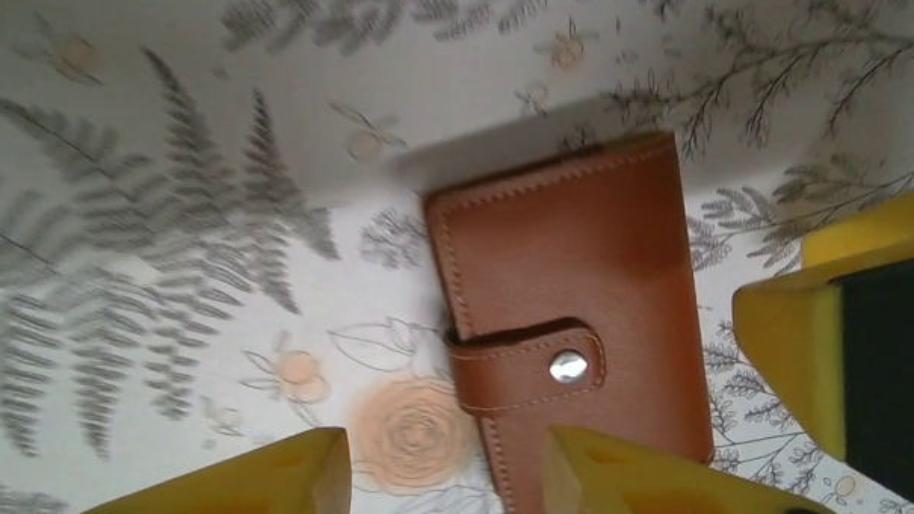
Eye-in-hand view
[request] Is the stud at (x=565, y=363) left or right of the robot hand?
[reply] right
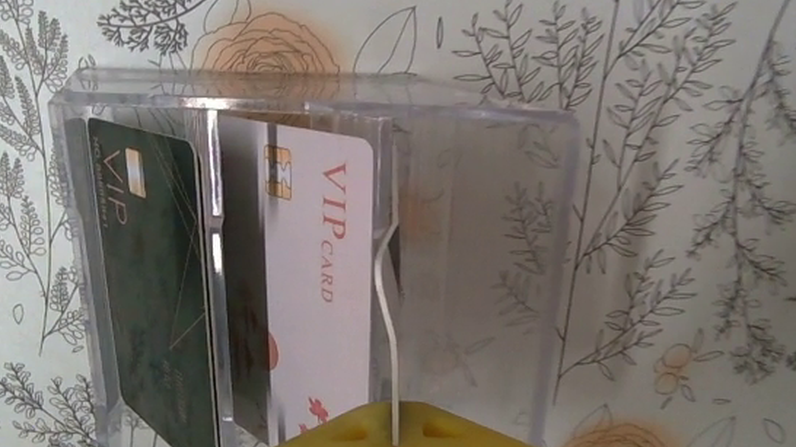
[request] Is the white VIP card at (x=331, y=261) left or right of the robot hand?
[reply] left
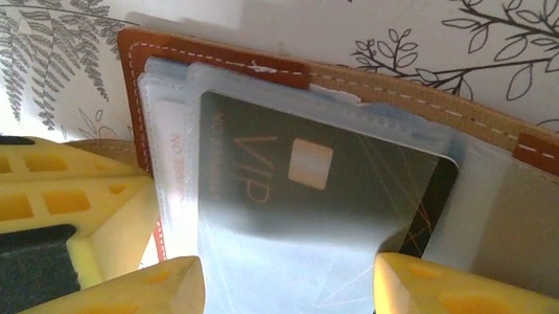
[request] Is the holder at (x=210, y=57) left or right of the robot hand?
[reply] left
